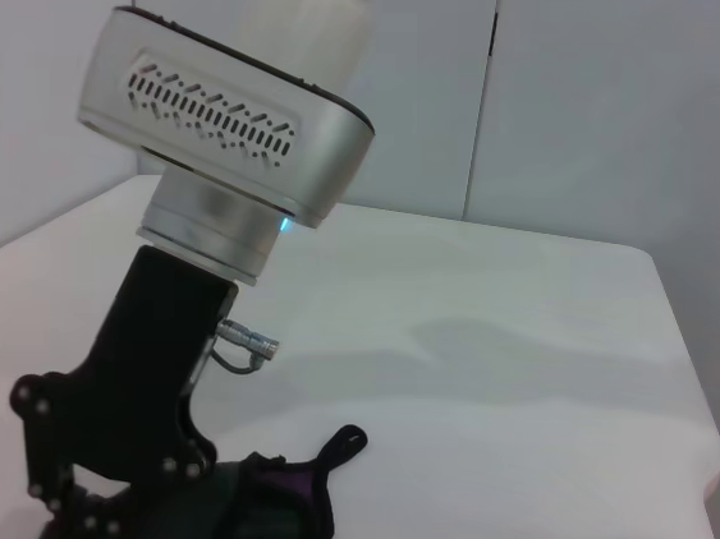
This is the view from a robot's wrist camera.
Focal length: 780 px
(1) Which one is farther, camera-wise: the point at (42, 78) or the point at (602, 415)? Use a full sentence.
Solution: Checking the point at (42, 78) against the point at (602, 415), the farther from the camera turns out to be the point at (42, 78).
(2) please estimate depth for the point at (627, 198)
Round it. Use a full sentence.
Solution: In this image, the depth of the point at (627, 198) is roughly 83 cm.
(3) Identify whichever of the point at (590, 193) and the point at (172, 369) lies farther from the camera. Use a full sentence.
Solution: Comparing the point at (172, 369) and the point at (590, 193), the more distant object is the point at (590, 193).
(4) What distance is the point at (329, 222) from the camera at? Round it. Use a full sentence.
Solution: The camera depth at the point at (329, 222) is 84 cm.
(5) how far away is the point at (475, 107) from the camera in this shot
Round it. Use a full sentence.
Solution: The point at (475, 107) lies at roughly 82 cm from the camera.
(6) In the actual world, the point at (172, 369) is how far from the point at (590, 193)? Round it. Use a full sentence.
Solution: The actual distance between the point at (172, 369) and the point at (590, 193) is close to 62 cm.
